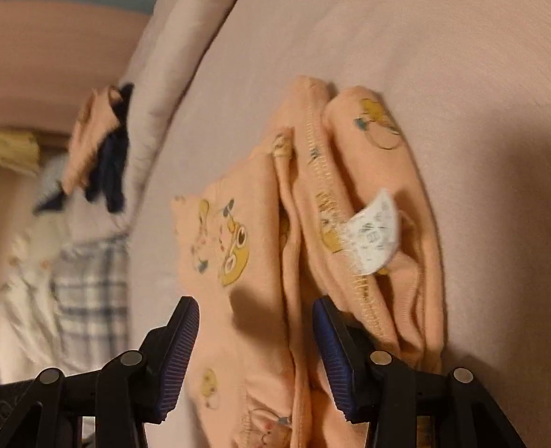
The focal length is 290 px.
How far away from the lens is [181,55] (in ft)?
1.026

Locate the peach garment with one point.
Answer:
(245,236)

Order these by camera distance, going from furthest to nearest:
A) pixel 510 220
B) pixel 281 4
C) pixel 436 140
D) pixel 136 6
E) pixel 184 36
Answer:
pixel 136 6 > pixel 184 36 > pixel 281 4 > pixel 436 140 > pixel 510 220

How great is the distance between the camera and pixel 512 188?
3.03 inches

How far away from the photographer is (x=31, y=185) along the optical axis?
982 millimetres

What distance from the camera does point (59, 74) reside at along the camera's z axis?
80.2 cm

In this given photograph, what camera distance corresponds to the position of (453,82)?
96 millimetres

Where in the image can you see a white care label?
[374, 236]

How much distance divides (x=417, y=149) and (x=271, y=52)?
0.162 meters

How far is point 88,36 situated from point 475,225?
1.187 metres

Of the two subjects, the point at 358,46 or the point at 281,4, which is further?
the point at 281,4

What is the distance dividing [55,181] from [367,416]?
1287mm

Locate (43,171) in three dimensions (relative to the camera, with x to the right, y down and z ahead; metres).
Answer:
(-1.033, -0.252, 1.030)

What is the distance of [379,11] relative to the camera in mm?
127

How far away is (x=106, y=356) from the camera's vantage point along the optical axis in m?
0.482

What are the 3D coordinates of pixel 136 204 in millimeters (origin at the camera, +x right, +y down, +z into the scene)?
(-259, -39, 515)

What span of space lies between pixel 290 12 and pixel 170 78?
0.198 m

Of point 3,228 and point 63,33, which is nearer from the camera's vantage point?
point 63,33

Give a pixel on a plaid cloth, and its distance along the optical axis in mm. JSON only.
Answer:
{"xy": [89, 283], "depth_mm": 556}

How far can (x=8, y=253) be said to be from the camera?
845 mm
